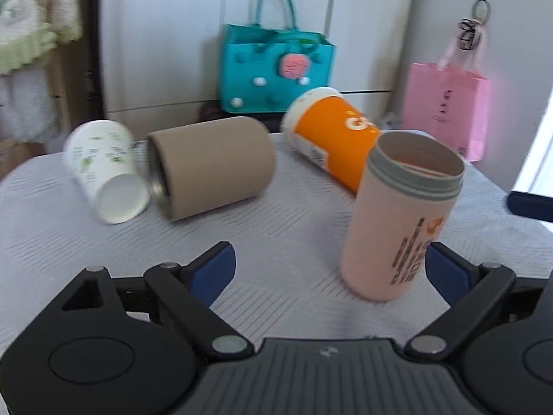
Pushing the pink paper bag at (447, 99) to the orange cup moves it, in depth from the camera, closer
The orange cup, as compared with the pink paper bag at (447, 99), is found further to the left in the image.
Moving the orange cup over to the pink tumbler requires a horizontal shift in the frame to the right.
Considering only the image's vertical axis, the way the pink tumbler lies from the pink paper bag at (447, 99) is down.
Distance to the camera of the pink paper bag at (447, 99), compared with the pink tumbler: farther.
